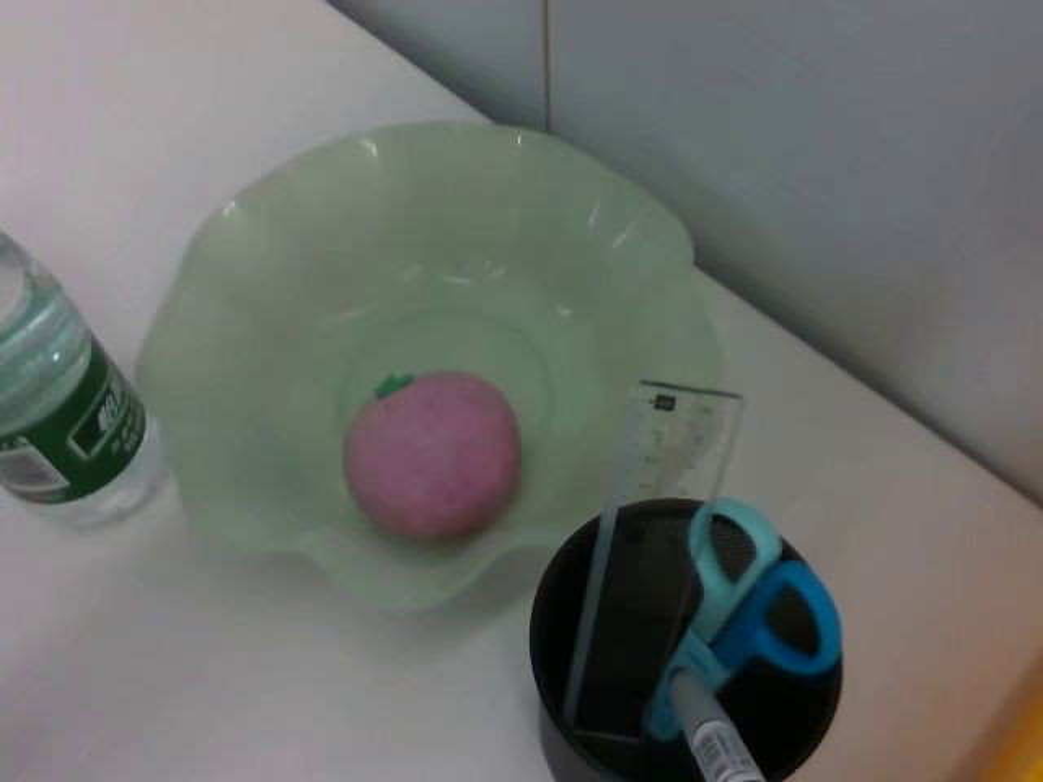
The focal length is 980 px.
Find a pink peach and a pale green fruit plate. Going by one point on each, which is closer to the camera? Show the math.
Pink peach: pixel (432, 455), depth ≈ 34.7 cm
Pale green fruit plate: pixel (246, 294), depth ≈ 40.5 cm
Compare the depths: 34.7 < 40.5
Closer: pink peach
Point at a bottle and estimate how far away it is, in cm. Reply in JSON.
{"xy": [49, 409], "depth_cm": 32.9}
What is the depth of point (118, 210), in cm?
47.9
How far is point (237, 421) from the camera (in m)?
0.39
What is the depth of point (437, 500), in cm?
34.9
